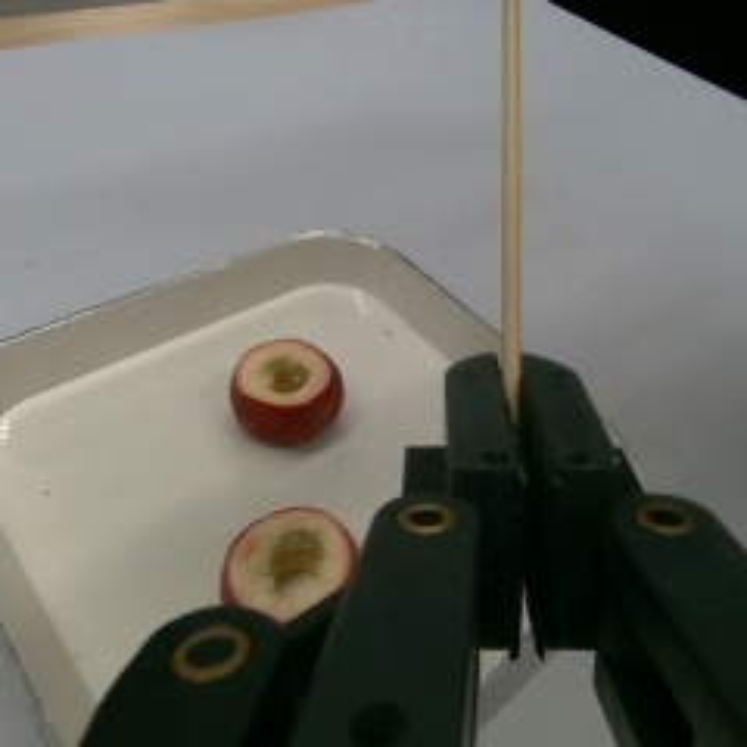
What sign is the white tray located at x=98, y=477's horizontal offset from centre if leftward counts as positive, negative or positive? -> positive
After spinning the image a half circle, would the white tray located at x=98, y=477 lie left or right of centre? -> right
